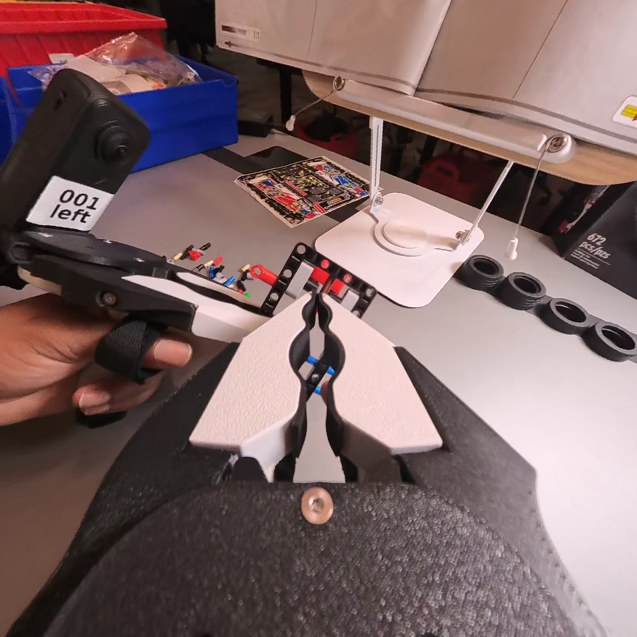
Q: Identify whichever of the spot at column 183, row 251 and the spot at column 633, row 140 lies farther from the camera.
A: The spot at column 183, row 251
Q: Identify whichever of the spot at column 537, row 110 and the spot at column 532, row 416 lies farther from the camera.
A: The spot at column 532, row 416
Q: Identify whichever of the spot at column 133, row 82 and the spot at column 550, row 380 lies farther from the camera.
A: The spot at column 133, row 82
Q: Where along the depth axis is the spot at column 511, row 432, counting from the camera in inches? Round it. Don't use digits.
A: Nine inches
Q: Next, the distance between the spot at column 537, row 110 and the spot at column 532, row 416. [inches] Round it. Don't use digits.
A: Nine inches
